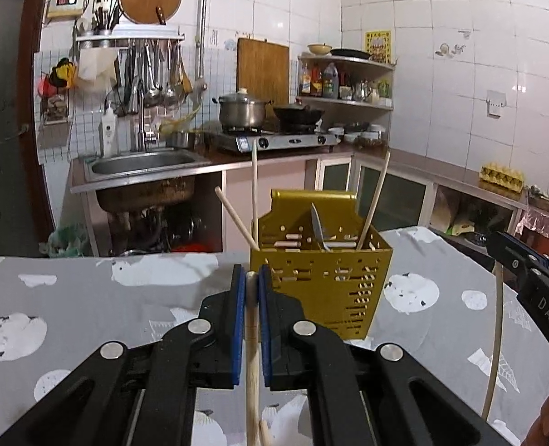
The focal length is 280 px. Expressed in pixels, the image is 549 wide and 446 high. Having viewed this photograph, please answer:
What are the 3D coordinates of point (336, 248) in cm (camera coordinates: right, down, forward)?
(8.0, 3.4, 35.6)

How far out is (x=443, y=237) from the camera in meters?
1.359

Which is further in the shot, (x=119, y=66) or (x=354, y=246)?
(x=119, y=66)

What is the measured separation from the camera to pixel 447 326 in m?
0.331

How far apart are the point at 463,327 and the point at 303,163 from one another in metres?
1.267

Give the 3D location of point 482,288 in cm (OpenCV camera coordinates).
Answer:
(38.7, 12.7, 40.3)

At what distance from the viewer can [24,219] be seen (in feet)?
3.515

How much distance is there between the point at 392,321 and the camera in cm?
35.0

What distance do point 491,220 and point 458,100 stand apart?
32.63 inches

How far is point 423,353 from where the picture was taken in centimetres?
29.3

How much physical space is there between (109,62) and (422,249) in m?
1.417

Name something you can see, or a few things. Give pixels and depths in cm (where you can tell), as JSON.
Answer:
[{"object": "sink", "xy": [142, 163]}, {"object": "wooden chopstick", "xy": [252, 391]}, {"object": "steel pot", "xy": [242, 110], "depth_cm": 128.9}, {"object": "grey patterned tablecloth", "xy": [23, 324], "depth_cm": 24.7}, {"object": "yellow perforated utensil caddy", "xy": [323, 273], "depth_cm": 28.1}, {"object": "spoon", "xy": [315, 220], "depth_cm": 31.4}]

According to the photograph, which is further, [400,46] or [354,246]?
[400,46]

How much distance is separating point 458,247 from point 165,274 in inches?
61.65

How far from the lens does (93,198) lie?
1040 mm

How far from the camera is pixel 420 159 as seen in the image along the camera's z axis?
5.396 feet

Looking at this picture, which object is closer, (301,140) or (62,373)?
(62,373)

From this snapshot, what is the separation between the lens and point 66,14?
2.561 feet
